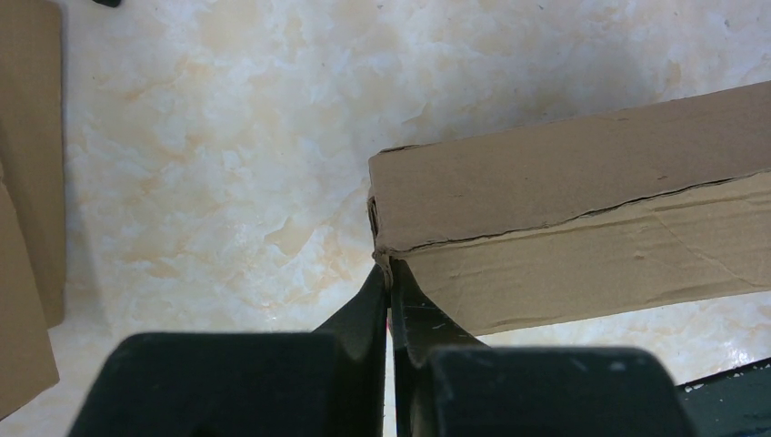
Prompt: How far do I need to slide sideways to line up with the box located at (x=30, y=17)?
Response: Best guess: 25.9 centimetres to the left.

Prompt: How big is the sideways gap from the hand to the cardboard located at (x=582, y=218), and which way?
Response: I'd say 7.1 centimetres to the right.

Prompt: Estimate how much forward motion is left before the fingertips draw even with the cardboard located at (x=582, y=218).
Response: I'd say 1.3 centimetres.

